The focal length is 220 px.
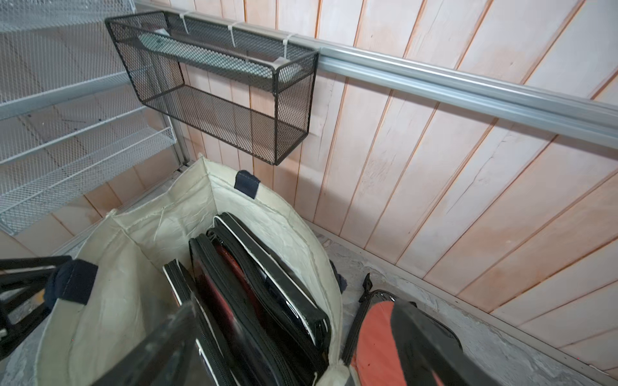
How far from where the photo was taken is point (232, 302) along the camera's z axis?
277 millimetres

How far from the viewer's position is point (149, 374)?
0.06 meters

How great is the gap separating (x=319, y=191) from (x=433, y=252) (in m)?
0.27

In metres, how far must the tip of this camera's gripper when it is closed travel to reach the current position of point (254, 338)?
0.20

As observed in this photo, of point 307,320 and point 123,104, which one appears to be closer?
point 307,320

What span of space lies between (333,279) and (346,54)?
0.29 meters

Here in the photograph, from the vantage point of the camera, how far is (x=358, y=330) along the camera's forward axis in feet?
1.30

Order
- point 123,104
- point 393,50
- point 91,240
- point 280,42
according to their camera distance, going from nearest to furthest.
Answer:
point 91,240
point 393,50
point 280,42
point 123,104

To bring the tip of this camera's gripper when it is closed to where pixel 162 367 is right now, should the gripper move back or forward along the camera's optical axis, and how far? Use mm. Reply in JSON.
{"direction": "back", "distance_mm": 25}

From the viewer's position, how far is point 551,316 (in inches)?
15.82

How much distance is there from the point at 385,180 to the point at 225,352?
14.53 inches

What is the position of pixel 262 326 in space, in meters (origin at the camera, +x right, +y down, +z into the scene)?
(-0.045, 0.162, 0.275)

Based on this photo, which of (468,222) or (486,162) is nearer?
(486,162)

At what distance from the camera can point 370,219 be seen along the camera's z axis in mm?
497

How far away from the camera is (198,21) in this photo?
0.39 meters

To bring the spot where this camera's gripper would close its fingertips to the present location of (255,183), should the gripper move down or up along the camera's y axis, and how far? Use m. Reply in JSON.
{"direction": "up", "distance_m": 0.061}

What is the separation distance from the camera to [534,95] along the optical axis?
0.808ft

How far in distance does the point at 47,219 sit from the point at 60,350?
0.47m

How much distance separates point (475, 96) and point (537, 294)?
37.3 cm

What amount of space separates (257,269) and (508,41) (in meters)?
0.40

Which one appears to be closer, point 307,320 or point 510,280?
point 307,320

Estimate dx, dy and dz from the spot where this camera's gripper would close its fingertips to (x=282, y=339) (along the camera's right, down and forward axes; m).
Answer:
(-0.020, 0.124, 0.176)

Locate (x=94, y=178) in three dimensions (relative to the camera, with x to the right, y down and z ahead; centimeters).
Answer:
(-45.1, -2.5, 47.8)

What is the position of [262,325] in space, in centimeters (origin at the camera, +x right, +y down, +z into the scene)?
(-4.6, 16.1, 27.8)

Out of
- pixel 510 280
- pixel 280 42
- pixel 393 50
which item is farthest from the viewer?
pixel 510 280

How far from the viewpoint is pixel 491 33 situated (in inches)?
9.63

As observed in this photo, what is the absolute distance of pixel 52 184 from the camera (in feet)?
1.42
